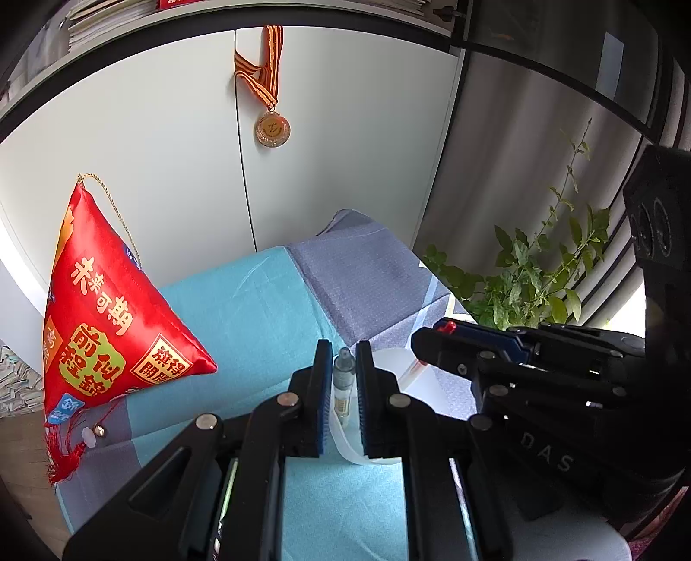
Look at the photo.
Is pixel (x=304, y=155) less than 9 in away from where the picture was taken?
Nope.
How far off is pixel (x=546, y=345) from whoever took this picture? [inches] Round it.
4
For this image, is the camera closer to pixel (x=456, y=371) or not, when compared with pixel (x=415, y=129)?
Yep.
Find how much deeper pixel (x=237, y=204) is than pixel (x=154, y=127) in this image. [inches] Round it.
8
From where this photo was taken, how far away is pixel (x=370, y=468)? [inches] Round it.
7
